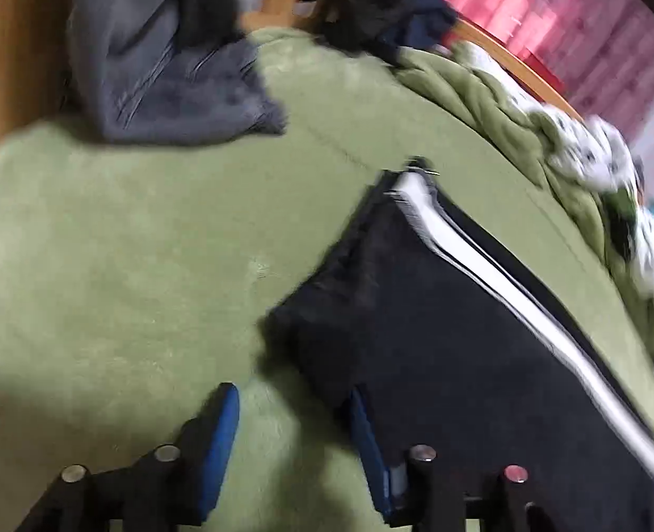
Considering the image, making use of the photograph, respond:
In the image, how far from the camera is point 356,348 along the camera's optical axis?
5.53 inches

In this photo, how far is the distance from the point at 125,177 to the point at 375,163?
8.54 inches

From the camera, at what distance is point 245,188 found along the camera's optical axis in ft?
0.626

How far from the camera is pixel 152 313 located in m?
0.115

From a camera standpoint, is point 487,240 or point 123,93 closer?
point 123,93

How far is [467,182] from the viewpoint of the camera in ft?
1.266

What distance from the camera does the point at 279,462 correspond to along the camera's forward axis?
10.2 cm

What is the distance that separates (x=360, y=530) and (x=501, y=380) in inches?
5.09

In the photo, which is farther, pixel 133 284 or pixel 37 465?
pixel 133 284

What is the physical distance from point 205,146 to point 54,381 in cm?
17.1

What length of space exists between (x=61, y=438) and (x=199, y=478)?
0.062m

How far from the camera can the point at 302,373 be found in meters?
0.127

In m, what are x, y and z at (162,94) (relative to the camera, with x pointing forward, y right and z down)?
(0.199, -0.119, -0.136)

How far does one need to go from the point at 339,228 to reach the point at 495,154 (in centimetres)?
58.1

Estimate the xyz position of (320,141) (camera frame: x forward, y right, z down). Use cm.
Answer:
(27.8, -0.3, -11.3)

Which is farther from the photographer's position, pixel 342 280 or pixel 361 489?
pixel 342 280

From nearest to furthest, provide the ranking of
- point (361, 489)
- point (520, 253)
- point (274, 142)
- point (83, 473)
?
point (83, 473) < point (361, 489) < point (274, 142) < point (520, 253)

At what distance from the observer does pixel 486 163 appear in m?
0.508

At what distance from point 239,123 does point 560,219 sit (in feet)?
2.278

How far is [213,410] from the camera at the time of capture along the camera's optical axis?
0.090 meters

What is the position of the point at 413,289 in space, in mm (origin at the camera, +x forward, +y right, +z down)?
(187, 51, 13)

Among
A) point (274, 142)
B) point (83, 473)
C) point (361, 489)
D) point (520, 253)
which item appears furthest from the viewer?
point (520, 253)

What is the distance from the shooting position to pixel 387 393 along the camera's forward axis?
0.451ft
